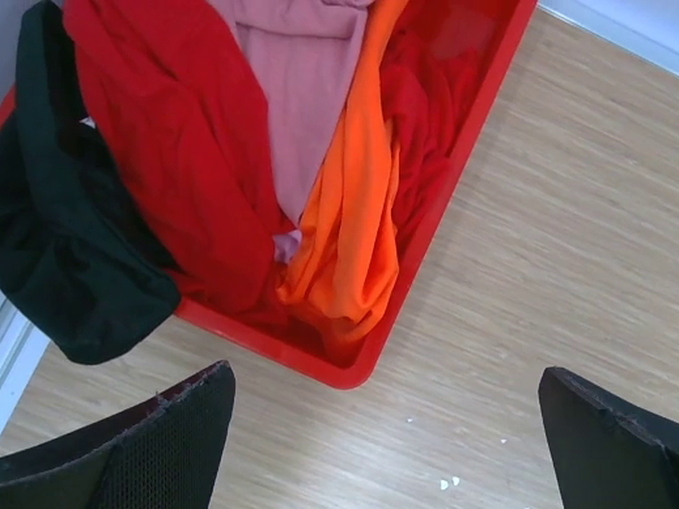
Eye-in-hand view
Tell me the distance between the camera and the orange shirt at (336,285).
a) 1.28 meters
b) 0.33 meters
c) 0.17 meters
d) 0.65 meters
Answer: b
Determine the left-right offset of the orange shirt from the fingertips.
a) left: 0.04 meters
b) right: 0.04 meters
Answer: a
